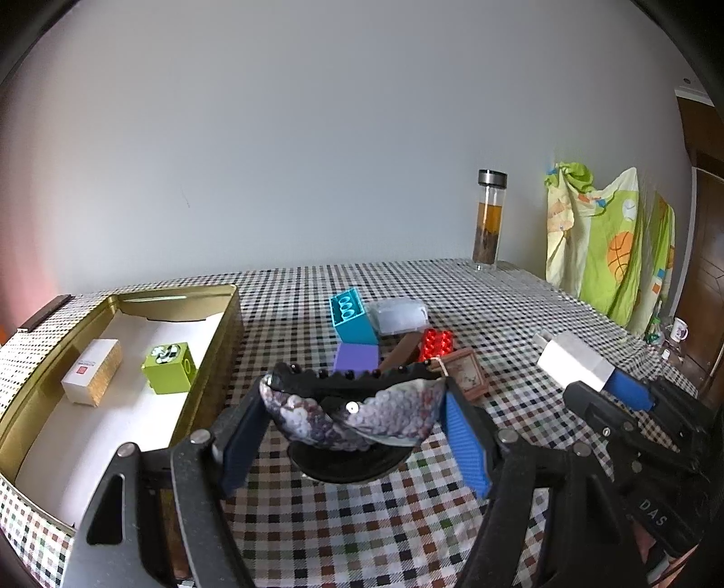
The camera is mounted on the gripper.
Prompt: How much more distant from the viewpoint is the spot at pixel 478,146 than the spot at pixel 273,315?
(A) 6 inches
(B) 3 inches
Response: A

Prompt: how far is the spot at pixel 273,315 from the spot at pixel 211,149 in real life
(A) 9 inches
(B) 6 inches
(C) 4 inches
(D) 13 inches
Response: D

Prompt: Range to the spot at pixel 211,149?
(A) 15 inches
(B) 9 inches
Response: A

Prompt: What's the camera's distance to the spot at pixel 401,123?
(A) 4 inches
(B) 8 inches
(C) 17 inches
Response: C

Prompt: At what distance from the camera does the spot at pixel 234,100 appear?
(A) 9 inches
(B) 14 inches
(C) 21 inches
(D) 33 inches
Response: B

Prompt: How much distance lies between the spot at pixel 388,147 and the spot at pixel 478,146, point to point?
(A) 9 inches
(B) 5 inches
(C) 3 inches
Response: A

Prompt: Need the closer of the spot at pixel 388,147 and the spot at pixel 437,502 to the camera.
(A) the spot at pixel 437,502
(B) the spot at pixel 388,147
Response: A

